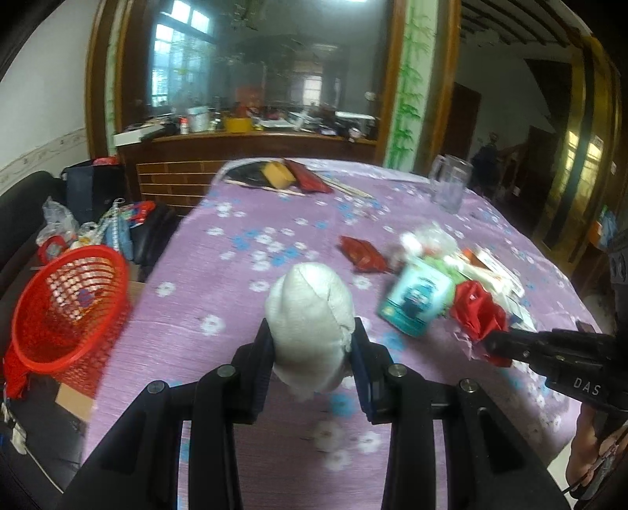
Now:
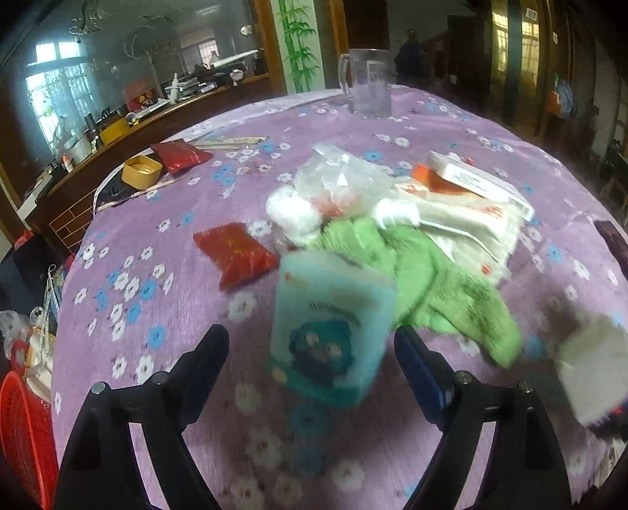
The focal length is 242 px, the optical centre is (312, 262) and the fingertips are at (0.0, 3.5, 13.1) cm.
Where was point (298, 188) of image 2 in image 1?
[416, 234]
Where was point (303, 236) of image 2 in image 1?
[412, 258]
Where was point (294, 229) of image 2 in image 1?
[410, 253]
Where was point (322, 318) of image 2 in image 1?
[422, 284]
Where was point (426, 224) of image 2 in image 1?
[464, 275]
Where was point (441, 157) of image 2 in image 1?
[480, 248]
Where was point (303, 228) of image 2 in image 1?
[413, 254]
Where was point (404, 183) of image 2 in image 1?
[458, 253]
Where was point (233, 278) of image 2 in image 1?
[364, 267]
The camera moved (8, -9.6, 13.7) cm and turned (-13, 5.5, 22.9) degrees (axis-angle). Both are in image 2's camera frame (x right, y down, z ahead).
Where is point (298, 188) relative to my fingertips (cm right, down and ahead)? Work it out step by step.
Match in image 1: (416, 234)
Lens distortion: too large to triangulate
Depth ≈ 14.1 cm
Right of the camera ≈ -0.9 cm
Down from the camera ≈ -4.5 cm
From the fingertips = (right, down, depth) - fingertips = (-0.9, -4.5, 14.1) - (0.0, 3.5, 13.1) = (-0.9, -8.0, 1.0) cm
Between the fingers? no
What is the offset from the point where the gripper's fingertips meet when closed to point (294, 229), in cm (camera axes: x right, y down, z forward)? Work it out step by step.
Match in image 1: (410, 253)
Lens distortion: too large to triangulate
Depth ≈ 14.4 cm
Right of the camera = (x - centre x) × depth / focal length = (294 - 312) × 14.4 / 242 = -1.1 cm
Down from the camera = (y - centre y) × depth / focal length = (229 - 262) × 14.4 / 242 = -2.0 cm
From the fingertips = (right, down, depth) - fingertips = (-1.1, -2.0, 14.4) - (0.0, 3.5, 13.1) = (-1.1, -5.5, 1.3) cm
Between the fingers? no
